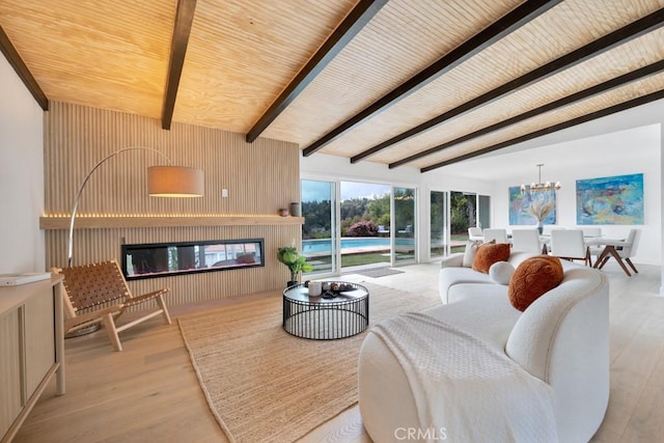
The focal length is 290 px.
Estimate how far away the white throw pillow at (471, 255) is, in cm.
385.0
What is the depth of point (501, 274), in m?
2.857
